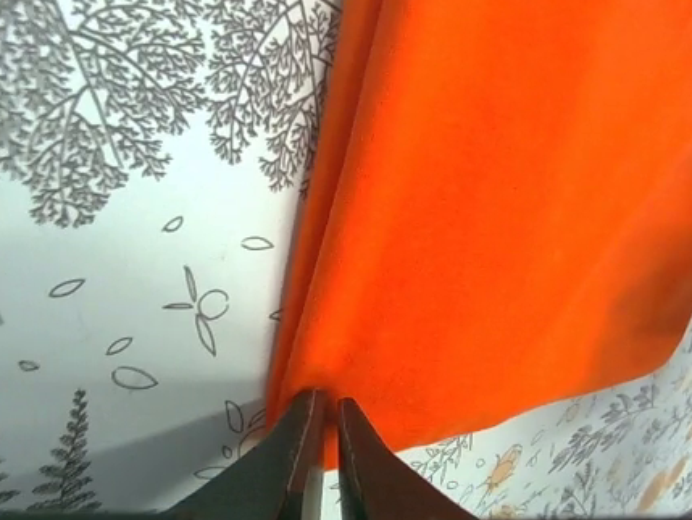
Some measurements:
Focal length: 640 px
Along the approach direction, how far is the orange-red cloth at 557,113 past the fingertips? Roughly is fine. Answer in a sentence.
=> The remaining forward travel before the fingers are even with the orange-red cloth at 557,113 is 60 mm.
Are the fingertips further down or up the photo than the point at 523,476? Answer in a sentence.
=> In the photo, the fingertips appear further up.
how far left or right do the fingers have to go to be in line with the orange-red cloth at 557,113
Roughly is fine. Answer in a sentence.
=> The sideways correction needed to align the end effector with the orange-red cloth at 557,113 is 57 mm right.
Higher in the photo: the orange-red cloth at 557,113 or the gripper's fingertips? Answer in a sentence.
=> In the photo, the orange-red cloth at 557,113 appears higher than the gripper's fingertips.
